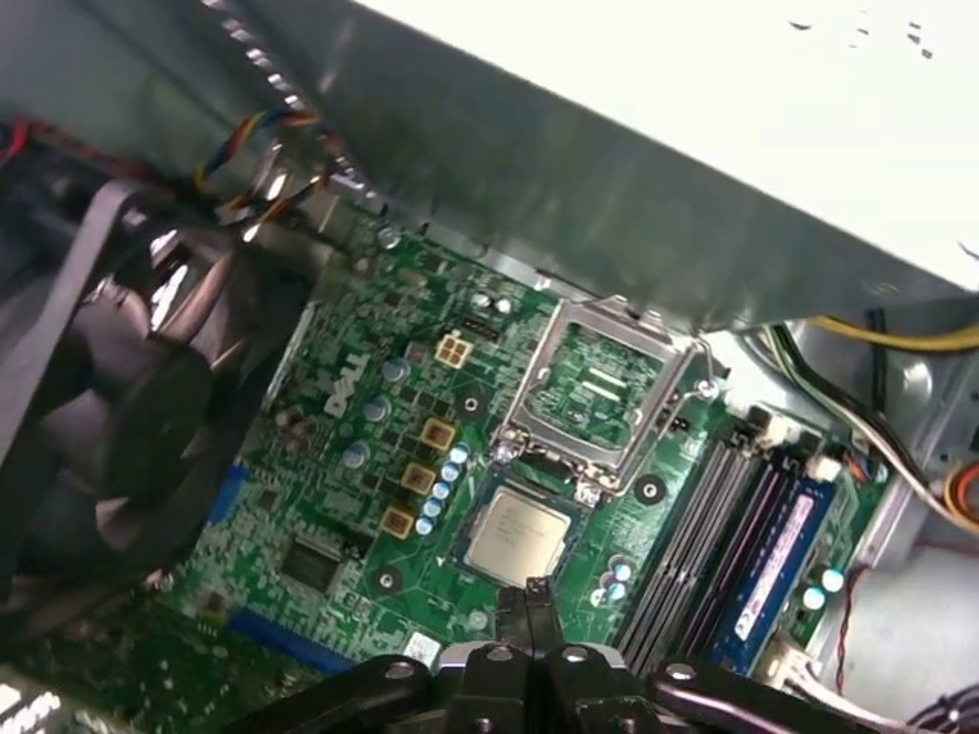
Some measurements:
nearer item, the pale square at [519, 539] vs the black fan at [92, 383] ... The black fan.
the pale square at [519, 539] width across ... 0.03 meters.
